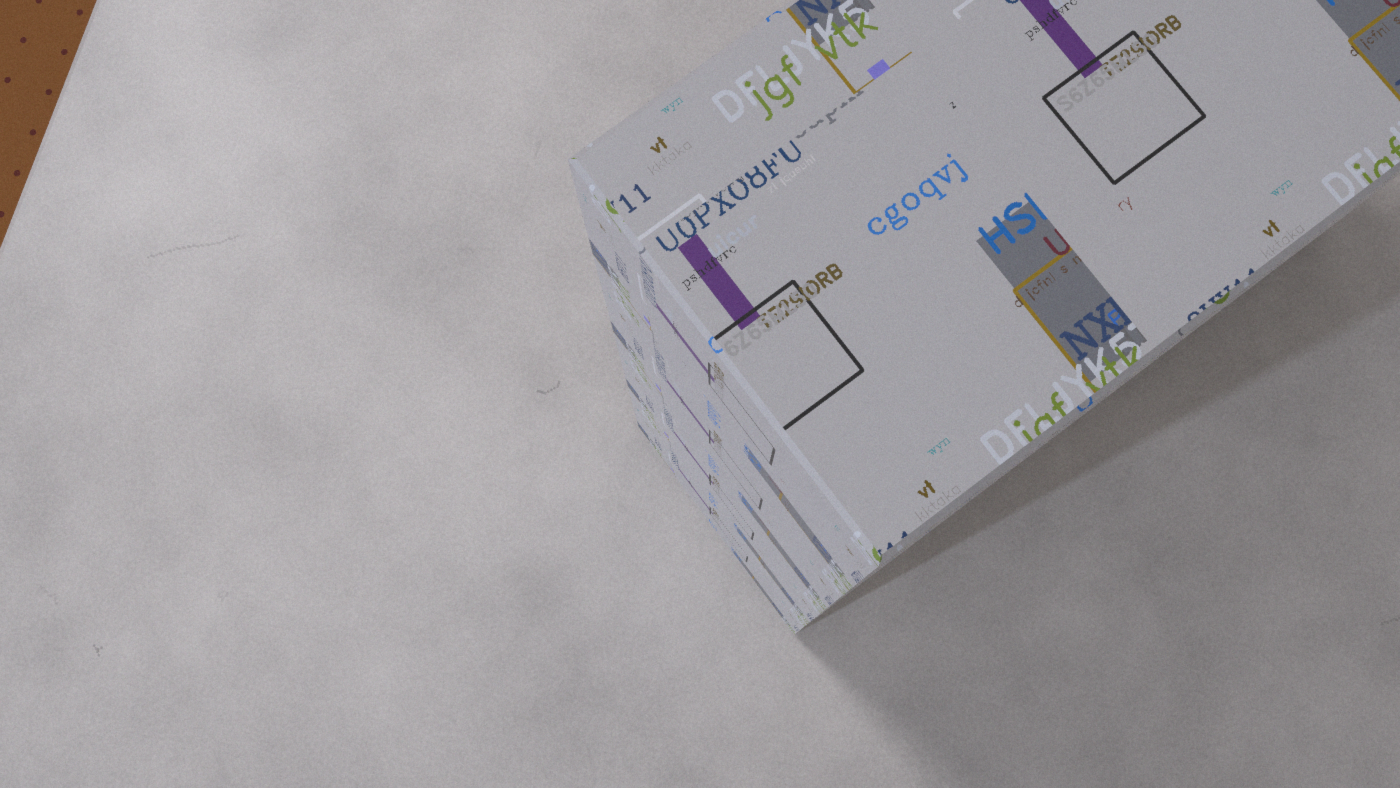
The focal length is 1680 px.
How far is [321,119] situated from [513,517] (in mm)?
108

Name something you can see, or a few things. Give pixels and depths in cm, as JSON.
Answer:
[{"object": "box", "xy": [954, 240], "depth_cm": 19.5}]

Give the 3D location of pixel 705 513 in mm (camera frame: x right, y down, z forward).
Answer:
(1, 27, 380)

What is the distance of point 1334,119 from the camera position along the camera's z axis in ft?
0.646

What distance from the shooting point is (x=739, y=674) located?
38.2 cm

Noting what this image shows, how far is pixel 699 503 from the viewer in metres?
0.376

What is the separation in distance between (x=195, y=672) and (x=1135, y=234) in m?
0.264

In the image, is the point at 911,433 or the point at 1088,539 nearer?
the point at 911,433

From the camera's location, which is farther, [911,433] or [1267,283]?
[1267,283]

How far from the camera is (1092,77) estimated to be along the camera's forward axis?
198mm

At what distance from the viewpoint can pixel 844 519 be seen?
0.189 m

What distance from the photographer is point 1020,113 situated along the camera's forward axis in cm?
19.7

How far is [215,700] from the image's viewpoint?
1.252 feet

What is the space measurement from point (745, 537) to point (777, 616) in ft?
0.210

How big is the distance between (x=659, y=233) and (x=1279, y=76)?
7.6 centimetres

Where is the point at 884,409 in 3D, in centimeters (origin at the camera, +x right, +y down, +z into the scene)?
(2.1, 0.2, 19.1)

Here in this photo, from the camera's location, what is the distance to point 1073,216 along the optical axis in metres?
0.195

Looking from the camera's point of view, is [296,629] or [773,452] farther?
[296,629]
